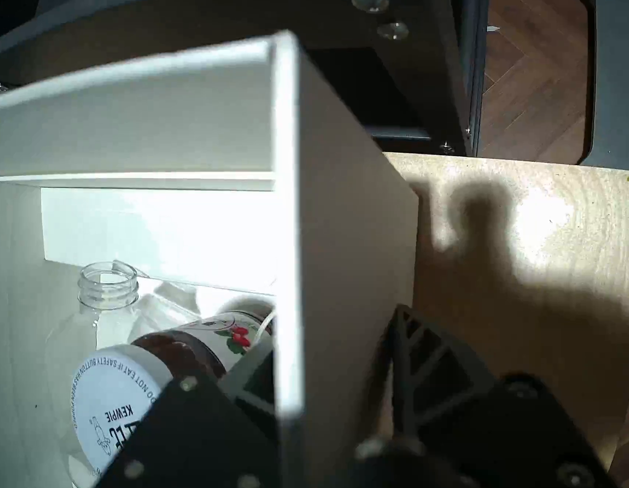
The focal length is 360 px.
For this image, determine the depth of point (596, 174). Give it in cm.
It's 16.1 centimeters away.
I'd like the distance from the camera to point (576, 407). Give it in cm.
The depth is 17.0 centimeters.
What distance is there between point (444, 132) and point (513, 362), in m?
About 0.172 meters.
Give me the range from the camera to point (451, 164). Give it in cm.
Point (451, 164) sits about 19.3 centimeters away.
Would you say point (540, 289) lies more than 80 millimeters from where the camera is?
Yep
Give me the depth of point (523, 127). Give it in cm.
I'd say 79.8 centimeters.
